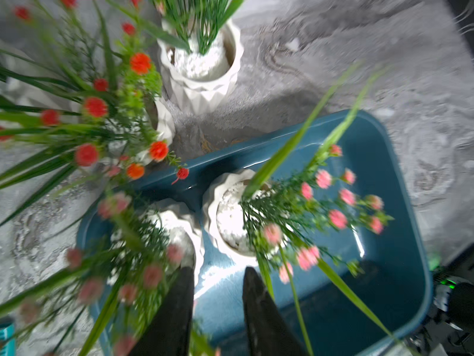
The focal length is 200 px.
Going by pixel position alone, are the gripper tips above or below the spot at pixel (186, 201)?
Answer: below
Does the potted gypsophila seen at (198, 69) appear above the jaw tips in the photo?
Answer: yes
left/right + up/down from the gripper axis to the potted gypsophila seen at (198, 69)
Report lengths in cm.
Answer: left 2 cm and up 8 cm
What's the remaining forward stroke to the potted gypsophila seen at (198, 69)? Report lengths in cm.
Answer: 17 cm
